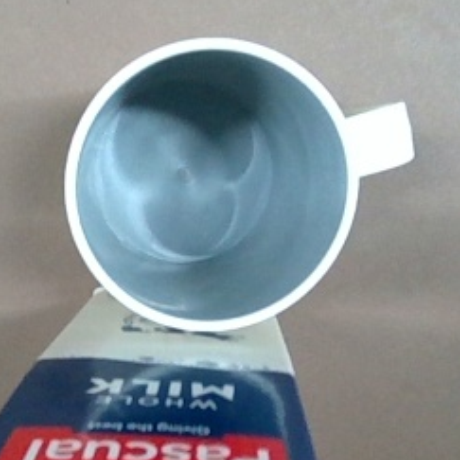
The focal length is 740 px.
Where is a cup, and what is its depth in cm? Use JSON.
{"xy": [212, 173], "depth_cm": 29.2}
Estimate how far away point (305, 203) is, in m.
0.246
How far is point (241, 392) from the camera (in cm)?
17.4
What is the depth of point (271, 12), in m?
0.281
